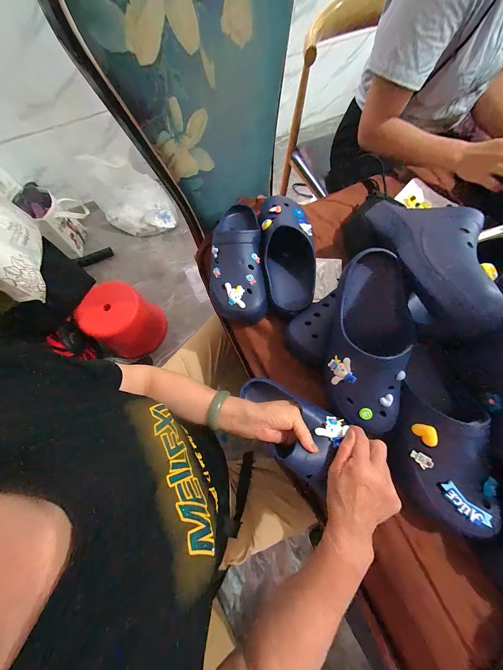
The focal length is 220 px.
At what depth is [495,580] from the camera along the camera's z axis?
326 mm

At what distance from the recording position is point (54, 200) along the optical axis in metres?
1.074

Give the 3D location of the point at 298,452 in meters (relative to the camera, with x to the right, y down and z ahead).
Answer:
(0.067, 0.168, 0.316)

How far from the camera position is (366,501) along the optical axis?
10.39 inches

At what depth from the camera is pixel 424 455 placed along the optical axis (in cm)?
32.3

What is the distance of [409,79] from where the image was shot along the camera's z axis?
48.6 centimetres

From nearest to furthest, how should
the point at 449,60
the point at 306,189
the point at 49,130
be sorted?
the point at 449,60
the point at 49,130
the point at 306,189

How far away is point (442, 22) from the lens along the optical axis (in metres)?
0.445

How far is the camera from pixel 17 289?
359 millimetres

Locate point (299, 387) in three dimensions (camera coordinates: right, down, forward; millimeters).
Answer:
(90, 99, 418)

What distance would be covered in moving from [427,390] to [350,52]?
2.305 metres

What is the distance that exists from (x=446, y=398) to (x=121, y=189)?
1605 mm

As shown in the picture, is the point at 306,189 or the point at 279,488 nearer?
the point at 279,488

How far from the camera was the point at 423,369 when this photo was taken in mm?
361

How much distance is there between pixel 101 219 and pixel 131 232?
17.1cm

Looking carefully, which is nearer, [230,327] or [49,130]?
[230,327]

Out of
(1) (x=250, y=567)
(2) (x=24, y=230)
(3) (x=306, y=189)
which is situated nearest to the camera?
(2) (x=24, y=230)

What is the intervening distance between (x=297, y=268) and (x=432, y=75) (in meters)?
0.580

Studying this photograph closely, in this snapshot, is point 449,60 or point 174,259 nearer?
point 449,60

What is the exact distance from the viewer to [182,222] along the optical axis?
1.317 metres

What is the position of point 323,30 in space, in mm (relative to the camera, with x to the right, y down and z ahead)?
(240, -1022, 743)

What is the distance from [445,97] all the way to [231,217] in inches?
24.75

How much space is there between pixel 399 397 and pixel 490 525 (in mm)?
183
